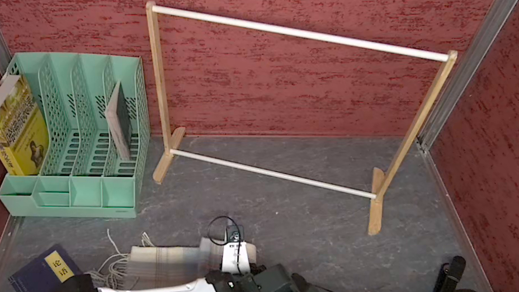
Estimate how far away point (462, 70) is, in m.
1.052
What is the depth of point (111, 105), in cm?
104.2
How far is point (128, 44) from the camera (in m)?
1.028
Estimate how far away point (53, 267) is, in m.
0.947
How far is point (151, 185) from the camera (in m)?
1.114
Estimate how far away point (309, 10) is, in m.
0.957
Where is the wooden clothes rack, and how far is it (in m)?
(173, 136), 1.225 m
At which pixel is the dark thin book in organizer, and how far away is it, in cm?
(117, 114), 103.1 cm
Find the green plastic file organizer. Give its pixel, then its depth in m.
(77, 179), 1.046 m
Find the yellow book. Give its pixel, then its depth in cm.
(12, 119), 95.7 cm
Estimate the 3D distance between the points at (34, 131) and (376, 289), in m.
0.937
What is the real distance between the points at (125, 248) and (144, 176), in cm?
23.4
